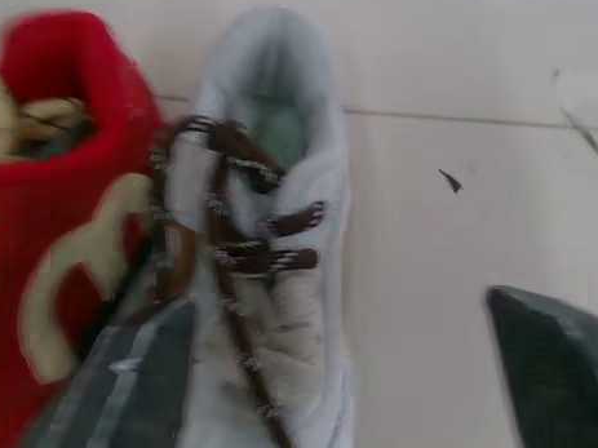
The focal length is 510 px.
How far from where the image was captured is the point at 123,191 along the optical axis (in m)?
0.15

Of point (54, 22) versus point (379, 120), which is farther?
point (379, 120)

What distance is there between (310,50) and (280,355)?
0.10m

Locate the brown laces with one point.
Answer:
(240, 253)

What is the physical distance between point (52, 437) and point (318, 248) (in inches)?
3.60

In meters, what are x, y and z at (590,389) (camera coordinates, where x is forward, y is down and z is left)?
(0.067, 0.022, -0.040)

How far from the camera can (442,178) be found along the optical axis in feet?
0.63

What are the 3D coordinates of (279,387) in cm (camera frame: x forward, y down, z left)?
(12.9, 4.2, 0.5)

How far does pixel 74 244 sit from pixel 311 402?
0.08 meters

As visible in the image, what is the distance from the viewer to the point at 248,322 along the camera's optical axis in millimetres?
133

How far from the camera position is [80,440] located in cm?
5.9

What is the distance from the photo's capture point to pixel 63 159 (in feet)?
0.43

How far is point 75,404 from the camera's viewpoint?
0.208ft

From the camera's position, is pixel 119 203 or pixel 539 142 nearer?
pixel 119 203

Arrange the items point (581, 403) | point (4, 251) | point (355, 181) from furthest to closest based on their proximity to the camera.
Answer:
point (355, 181)
point (4, 251)
point (581, 403)

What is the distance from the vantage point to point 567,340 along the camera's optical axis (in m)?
0.07

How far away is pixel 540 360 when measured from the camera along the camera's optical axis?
7.9 centimetres

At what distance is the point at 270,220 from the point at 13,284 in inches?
2.64
